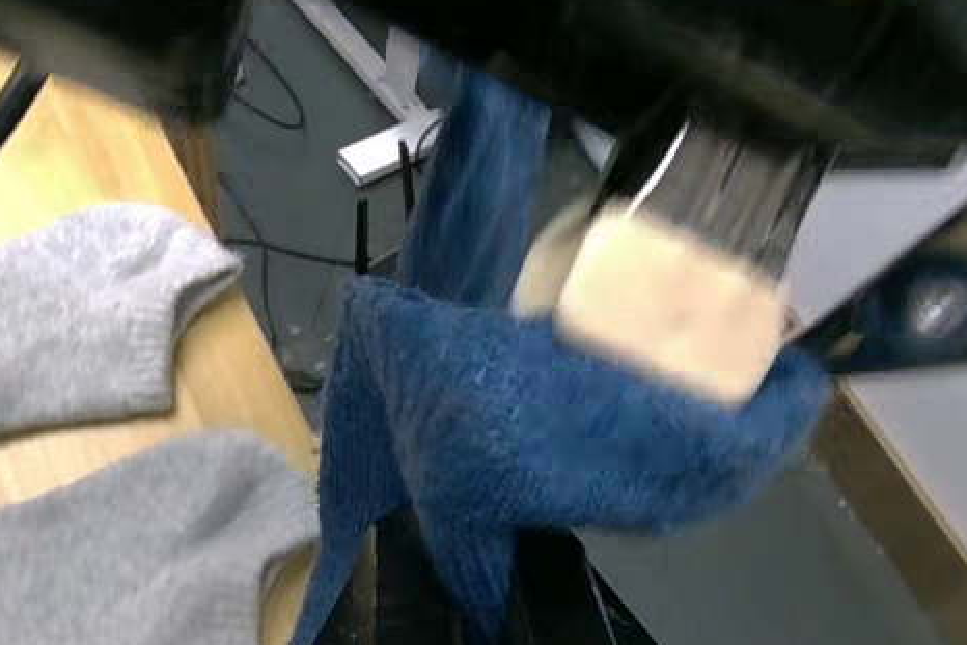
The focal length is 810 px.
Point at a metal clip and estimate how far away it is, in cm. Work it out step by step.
Pixel: (681, 249)
Edges: (631, 366), (711, 126)
Size in pixels = √((711 − 631)² + (366 − 126)²) = 253 px
Physical size ≈ 2.2 cm
Distance = focal length × physical size / size in pixels = 810 × 2.2 / 253 = 7.0 cm
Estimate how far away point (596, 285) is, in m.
0.073
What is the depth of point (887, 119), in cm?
6.8
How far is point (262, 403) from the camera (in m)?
0.292
